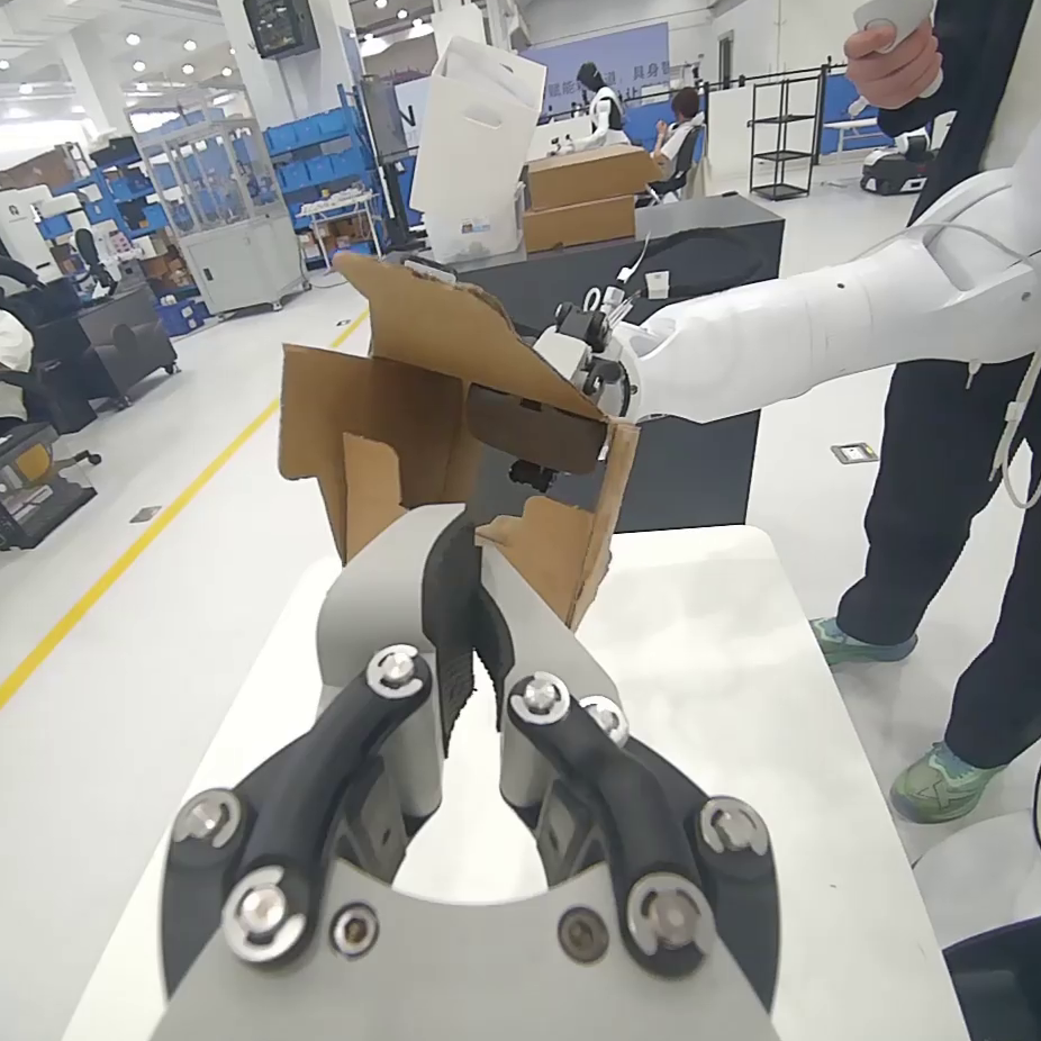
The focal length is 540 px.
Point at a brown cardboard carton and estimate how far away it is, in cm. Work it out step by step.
Position in the image: (582, 177)
Edges: (528, 186), (655, 165)
Span in pixels = sqrt((655 - 528)**2 + (186 - 165)**2) = 129 px
Actual span ~ 22.6 cm
Depth = focal length * actual span / span in pixels = 540 * 22.6 / 129 = 94.6 cm
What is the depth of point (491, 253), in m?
1.088
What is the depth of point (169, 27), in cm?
508.4
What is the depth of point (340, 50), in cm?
495.4
